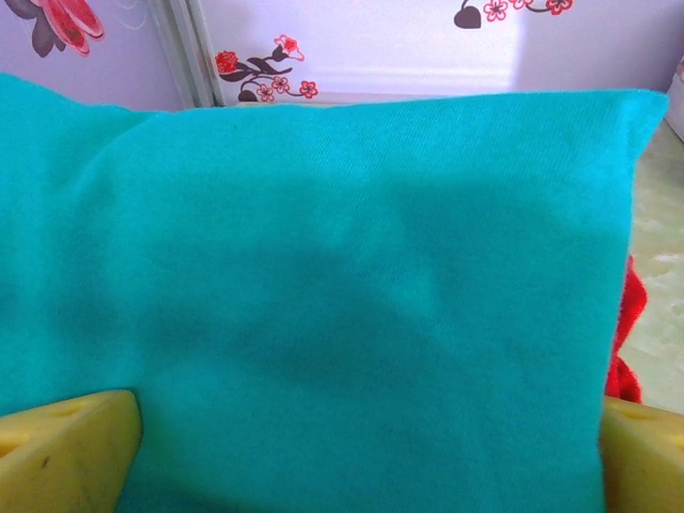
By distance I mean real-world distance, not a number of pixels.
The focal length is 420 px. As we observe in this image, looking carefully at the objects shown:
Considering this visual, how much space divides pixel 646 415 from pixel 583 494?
0.02 m

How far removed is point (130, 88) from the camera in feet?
1.25

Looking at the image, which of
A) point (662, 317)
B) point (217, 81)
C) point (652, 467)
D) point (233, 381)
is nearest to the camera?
point (652, 467)

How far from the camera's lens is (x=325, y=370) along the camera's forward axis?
0.08m

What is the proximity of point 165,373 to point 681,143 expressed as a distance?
39.7 cm

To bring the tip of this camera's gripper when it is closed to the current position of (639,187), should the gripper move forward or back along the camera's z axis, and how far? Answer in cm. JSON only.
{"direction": "forward", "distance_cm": 19.2}

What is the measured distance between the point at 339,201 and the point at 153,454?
0.225 ft

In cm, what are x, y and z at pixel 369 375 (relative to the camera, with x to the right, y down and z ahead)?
(0.5, 2.3, 8.2)

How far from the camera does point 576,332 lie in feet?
0.24

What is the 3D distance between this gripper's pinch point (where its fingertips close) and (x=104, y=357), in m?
0.06

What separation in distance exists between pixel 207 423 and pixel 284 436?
1.7cm

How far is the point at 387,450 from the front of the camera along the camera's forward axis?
0.08m

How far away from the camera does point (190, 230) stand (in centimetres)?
9.1

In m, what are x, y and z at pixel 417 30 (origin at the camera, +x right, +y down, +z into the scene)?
(0.070, -0.211, 0.390)

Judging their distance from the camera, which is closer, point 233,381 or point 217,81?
point 233,381

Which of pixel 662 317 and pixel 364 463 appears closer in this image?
pixel 364 463

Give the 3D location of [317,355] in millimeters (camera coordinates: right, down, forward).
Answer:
(-5, 20, 85)

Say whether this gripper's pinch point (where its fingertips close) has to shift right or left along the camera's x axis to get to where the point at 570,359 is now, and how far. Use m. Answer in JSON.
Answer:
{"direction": "right", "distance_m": 0.038}

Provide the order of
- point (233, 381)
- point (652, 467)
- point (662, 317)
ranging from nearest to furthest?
point (652, 467) → point (233, 381) → point (662, 317)

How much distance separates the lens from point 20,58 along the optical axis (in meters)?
0.28

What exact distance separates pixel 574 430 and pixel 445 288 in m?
0.03

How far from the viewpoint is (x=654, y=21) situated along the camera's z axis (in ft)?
1.14

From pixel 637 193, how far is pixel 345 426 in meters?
0.29

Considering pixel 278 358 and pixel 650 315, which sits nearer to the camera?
pixel 278 358

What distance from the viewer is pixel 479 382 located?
75 mm

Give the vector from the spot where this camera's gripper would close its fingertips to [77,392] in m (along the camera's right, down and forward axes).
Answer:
(-0.062, 0.002, 0.001)

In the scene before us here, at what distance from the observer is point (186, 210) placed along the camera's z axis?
0.09m
